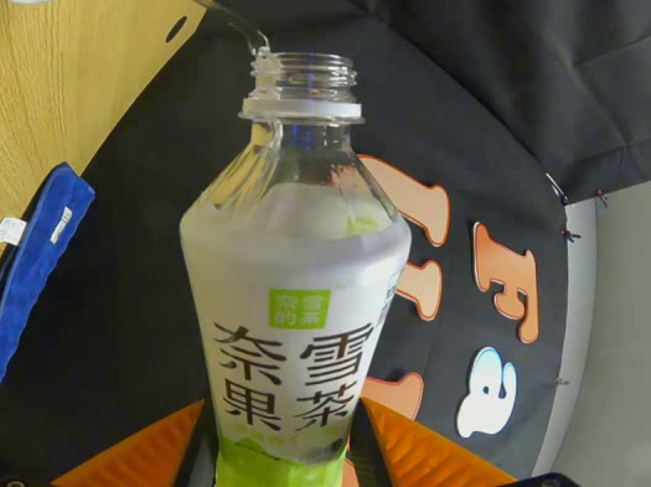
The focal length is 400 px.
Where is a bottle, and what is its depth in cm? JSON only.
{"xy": [295, 229], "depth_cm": 7.7}
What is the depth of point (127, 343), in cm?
47.8
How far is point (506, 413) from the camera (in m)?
0.803
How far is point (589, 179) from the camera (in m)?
1.147
